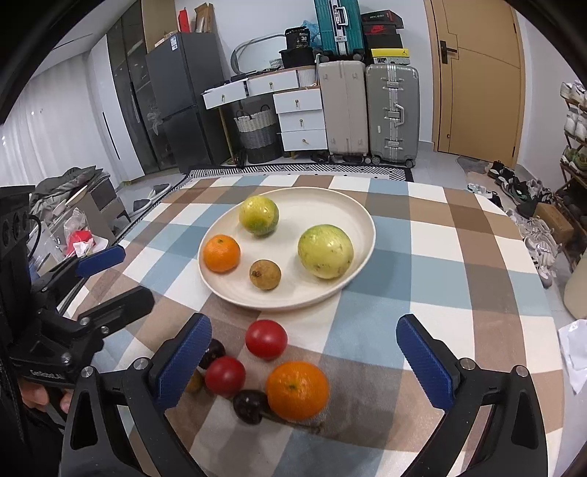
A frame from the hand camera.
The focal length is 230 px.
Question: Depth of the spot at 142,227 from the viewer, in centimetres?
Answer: Approximately 37.1 centimetres

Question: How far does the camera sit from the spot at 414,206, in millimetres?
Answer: Approximately 290 millimetres

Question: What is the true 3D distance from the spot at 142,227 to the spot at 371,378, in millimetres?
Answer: Approximately 466 millimetres

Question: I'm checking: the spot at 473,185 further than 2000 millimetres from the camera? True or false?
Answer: False

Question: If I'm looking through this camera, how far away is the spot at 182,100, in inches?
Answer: Approximately 55.5 inches

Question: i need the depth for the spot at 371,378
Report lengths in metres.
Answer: Approximately 0.143 metres

